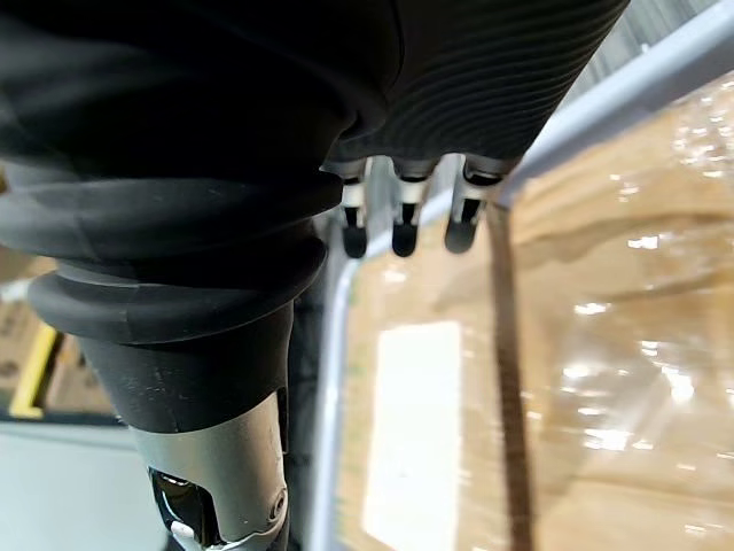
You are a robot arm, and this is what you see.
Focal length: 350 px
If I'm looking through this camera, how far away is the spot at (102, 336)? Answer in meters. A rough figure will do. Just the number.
0.05
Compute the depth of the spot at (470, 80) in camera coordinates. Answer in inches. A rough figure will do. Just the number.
3
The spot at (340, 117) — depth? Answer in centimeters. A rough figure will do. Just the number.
6
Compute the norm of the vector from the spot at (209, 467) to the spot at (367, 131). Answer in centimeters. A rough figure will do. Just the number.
8
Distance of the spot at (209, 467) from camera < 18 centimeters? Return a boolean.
True
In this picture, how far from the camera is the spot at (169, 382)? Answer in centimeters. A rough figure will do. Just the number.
7
